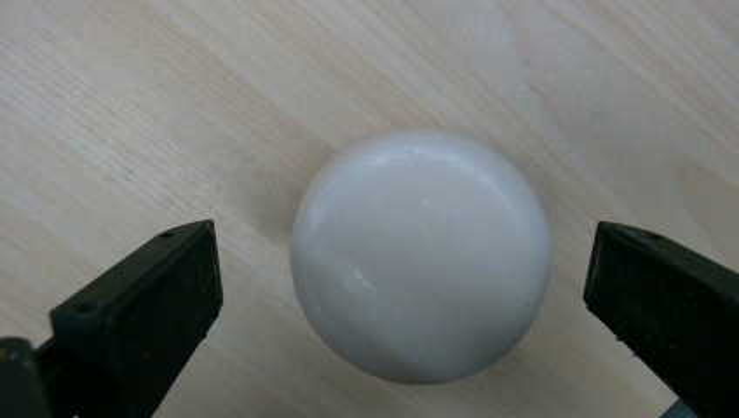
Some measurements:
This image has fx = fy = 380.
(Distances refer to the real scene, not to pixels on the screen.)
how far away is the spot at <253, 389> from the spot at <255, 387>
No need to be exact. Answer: It's about 1 mm.
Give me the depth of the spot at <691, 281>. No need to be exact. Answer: The depth is 64 mm.
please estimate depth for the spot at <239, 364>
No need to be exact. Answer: Its depth is about 131 mm.
